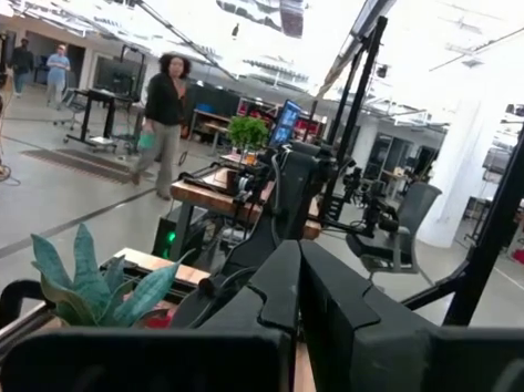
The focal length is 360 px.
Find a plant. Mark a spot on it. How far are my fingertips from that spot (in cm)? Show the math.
Where the fingertips would meet: at (304, 258), depth ≈ 11.0 cm
Plant: at (98, 308), depth ≈ 42.2 cm
Ahead = object depth - fingertip depth = 42.2 - 11.0 = 31.2 cm
Right of the fingertips ≈ -21.5 cm
Down from the fingertips ≈ 11.4 cm
Straight-line distance = sqrt(ahead^2 + right^2 + down^2) = sqrt(31.2^2 + (-21.5)^2 + 11.4^2) = 39.6 cm
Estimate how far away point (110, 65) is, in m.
5.400
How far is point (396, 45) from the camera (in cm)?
502.7
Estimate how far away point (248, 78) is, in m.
5.391
